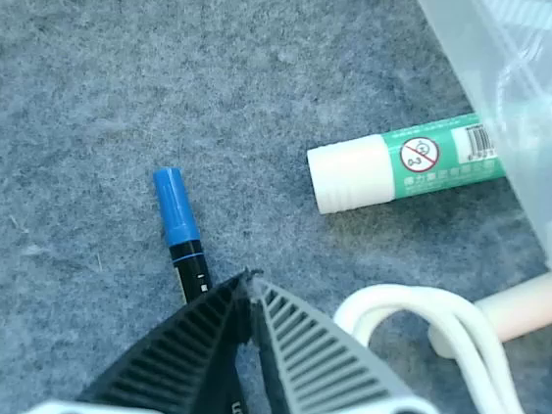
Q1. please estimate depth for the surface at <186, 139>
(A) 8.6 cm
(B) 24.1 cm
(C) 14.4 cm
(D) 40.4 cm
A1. C

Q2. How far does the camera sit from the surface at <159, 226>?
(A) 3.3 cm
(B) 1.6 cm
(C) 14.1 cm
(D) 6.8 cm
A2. C

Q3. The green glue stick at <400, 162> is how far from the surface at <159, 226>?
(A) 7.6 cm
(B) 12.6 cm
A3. A

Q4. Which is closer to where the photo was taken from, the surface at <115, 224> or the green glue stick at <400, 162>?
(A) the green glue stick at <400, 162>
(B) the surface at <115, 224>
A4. A

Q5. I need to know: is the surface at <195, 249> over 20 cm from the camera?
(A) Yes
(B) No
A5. B

